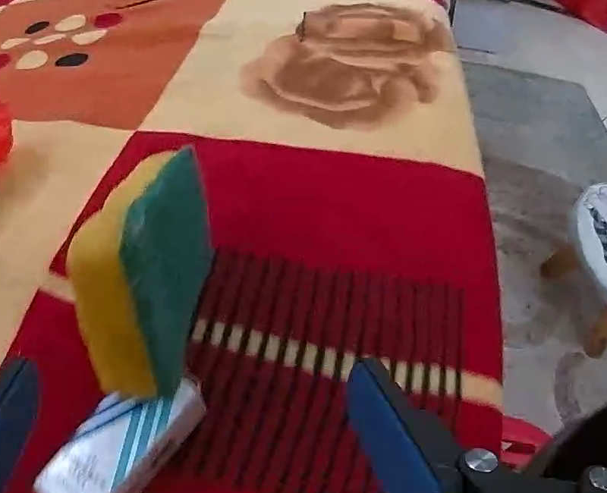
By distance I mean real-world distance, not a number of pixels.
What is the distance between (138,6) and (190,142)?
25.6 cm

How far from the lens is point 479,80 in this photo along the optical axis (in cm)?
119.4

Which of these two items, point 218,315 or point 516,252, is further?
point 516,252

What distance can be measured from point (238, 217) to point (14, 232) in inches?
5.49

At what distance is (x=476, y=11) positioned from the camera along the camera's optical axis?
3.970 ft

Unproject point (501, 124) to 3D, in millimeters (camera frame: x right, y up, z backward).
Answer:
(510, 293, -1079)

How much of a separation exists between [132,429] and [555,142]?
1188 mm

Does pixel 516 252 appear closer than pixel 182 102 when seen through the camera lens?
No

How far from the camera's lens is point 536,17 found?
4.967ft

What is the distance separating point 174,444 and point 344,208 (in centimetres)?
15.3

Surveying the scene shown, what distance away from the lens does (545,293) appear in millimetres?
800

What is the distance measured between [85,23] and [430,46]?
0.351 meters

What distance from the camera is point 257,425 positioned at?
188mm

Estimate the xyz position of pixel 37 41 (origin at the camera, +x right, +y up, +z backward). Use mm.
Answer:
(-269, 222, -402)

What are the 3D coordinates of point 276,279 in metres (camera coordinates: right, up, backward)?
(-0.013, -0.016, -0.231)

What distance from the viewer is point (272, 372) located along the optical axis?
203 mm

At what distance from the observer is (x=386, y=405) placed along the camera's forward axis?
9.9 centimetres

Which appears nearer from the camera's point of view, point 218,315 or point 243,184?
point 218,315

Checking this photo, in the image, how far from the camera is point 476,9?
1.205 m

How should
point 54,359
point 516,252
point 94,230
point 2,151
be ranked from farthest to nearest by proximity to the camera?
point 516,252, point 2,151, point 54,359, point 94,230

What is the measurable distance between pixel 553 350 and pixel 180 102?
73.6cm

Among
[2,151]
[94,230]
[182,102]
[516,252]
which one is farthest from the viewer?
[516,252]

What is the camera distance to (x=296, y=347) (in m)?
0.211
